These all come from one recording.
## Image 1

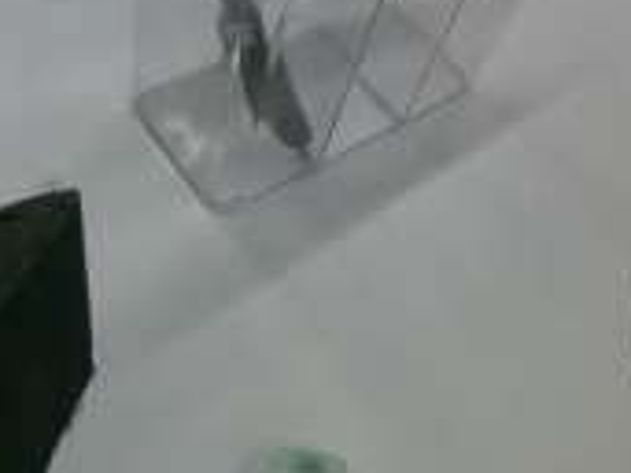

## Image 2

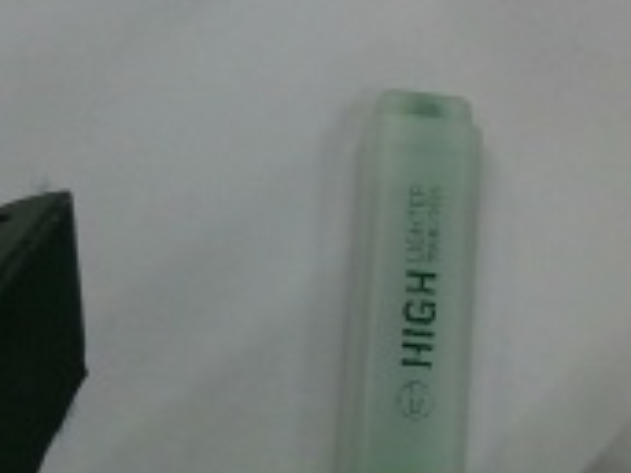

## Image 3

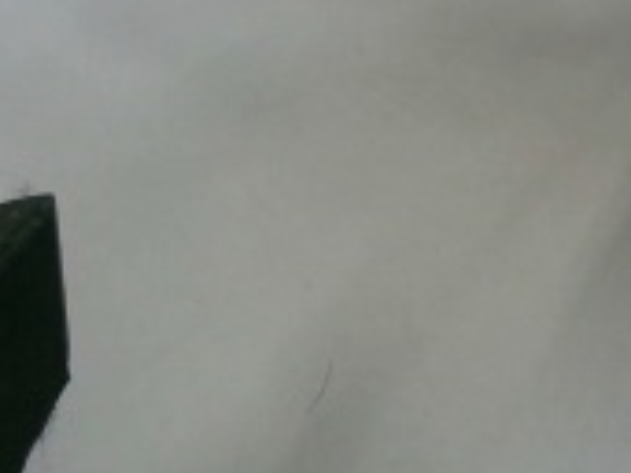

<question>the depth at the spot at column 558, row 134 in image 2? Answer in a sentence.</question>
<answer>The z-distance from the camera to the spot at column 558, row 134 in image 2 is 18.4 centimeters.</answer>
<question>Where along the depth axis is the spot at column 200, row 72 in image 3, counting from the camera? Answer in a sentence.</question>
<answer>The range from the camera to the spot at column 200, row 72 in image 3 is 23.7 centimeters.</answer>
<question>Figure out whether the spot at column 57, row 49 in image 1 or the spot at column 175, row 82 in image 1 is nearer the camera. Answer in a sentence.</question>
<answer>Comparing how far the spot at column 175, row 82 in image 1 and the spot at column 57, row 49 in image 1 are from the camera, the nearer is the spot at column 175, row 82 in image 1.</answer>
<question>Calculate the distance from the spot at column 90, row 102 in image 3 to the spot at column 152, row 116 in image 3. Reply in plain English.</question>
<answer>Straight-line distance, the spot at column 90, row 102 in image 3 to the spot at column 152, row 116 in image 3: 1.8 centimeters.</answer>
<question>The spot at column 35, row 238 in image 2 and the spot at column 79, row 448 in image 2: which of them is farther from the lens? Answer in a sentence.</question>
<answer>Seen from the camera, of the spot at column 35, row 238 in image 2 and the spot at column 79, row 448 in image 2 the further one is the spot at column 79, row 448 in image 2.</answer>
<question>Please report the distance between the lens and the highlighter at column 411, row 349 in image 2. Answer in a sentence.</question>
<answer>The camera is separated from the highlighter at column 411, row 349 in image 2 by 15.6 centimeters.</answer>
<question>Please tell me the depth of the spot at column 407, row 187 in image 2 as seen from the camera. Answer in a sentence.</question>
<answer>The photo places the spot at column 407, row 187 in image 2 at a depth of 16.3 centimeters.</answer>
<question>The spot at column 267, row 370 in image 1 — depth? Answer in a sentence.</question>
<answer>The distance from the camera to the spot at column 267, row 370 in image 1 is 24.0 centimeters.</answer>
